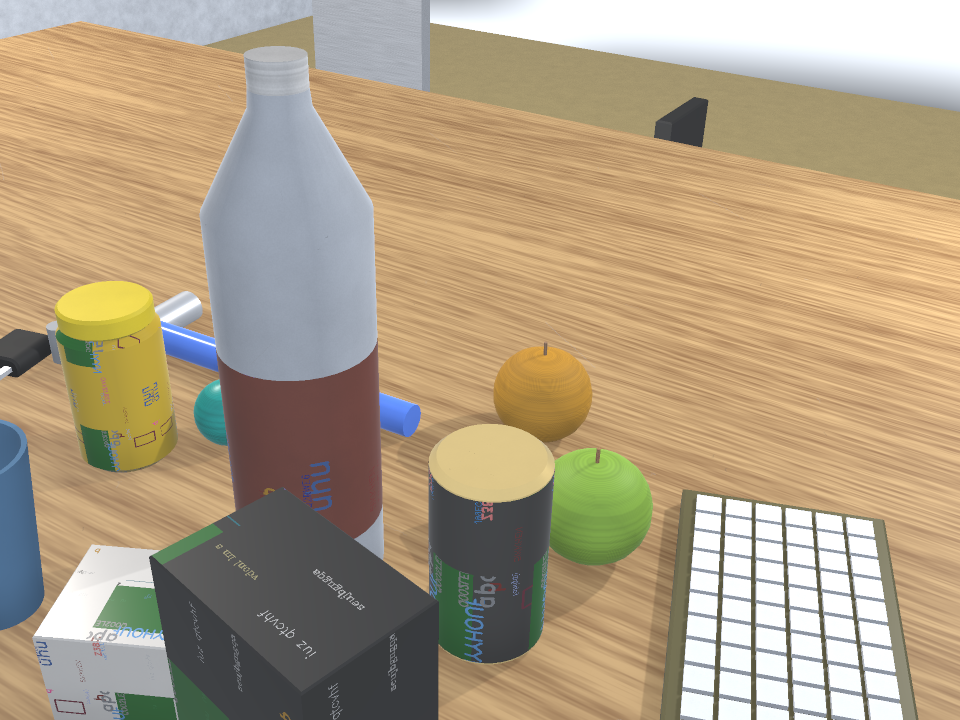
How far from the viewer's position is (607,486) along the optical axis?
613 mm

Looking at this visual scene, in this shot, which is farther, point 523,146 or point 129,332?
point 523,146

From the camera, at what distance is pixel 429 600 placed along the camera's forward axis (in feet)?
1.26

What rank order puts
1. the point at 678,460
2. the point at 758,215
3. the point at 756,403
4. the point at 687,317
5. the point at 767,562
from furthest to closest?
1. the point at 758,215
2. the point at 687,317
3. the point at 756,403
4. the point at 678,460
5. the point at 767,562

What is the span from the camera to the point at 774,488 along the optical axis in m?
0.72

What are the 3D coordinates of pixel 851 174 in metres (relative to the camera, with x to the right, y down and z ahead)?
(1.331, -0.664, 3.708)

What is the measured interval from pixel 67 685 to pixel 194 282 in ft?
1.71

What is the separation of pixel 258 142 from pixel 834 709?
40.6 centimetres

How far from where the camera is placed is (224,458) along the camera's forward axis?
73.5cm

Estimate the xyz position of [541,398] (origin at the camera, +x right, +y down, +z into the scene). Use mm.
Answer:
(43, 27, 721)

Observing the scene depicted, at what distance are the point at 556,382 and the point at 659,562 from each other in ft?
0.48

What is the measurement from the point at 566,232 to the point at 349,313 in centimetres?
59.4

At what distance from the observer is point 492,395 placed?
0.81 metres

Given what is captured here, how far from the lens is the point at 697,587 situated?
0.61 metres

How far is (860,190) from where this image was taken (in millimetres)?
1219

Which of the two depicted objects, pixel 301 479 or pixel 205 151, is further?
pixel 205 151

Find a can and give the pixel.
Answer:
[489,540]

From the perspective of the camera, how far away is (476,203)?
3.795ft
